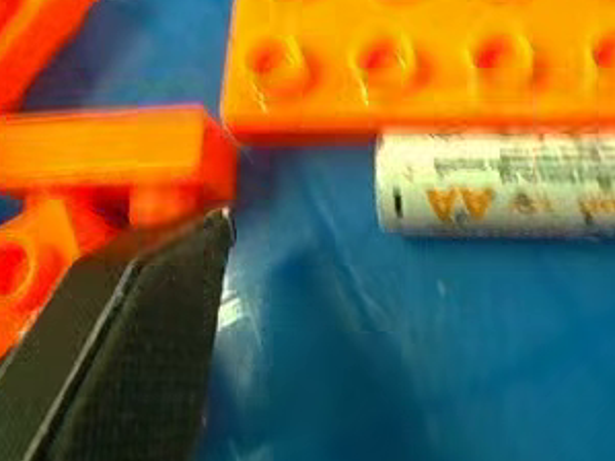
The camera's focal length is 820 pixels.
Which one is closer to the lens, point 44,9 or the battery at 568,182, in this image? The battery at 568,182.
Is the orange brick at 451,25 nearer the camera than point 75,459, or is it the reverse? Point 75,459.
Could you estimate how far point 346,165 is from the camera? Roughly 121 mm.
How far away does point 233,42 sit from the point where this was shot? Roughly 120 mm.
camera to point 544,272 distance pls Roughly 111 mm.
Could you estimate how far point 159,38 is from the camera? Roughly 134 mm.
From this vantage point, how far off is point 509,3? Roughly 113 mm.
